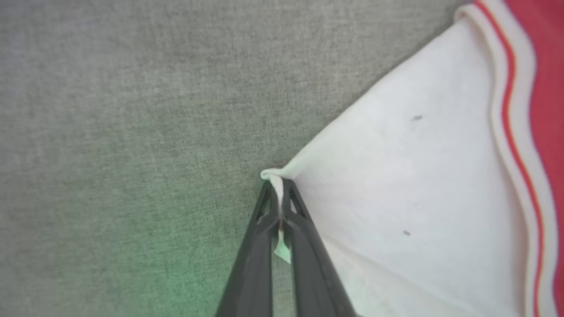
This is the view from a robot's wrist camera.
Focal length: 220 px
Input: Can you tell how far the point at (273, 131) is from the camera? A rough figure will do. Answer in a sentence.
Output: The camera is separated from the point at (273, 131) by 4 inches.
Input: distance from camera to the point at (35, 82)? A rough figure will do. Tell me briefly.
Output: The point at (35, 82) is at a depth of 4 inches.
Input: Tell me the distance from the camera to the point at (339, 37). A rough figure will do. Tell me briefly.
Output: The point at (339, 37) sits 4 inches from the camera.
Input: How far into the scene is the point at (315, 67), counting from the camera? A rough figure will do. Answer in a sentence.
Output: Measured from the camera, the point at (315, 67) is 4 inches away.
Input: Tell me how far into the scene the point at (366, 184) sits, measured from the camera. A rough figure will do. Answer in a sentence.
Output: In camera coordinates, the point at (366, 184) has a depth of 4 inches.
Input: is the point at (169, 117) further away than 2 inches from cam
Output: yes
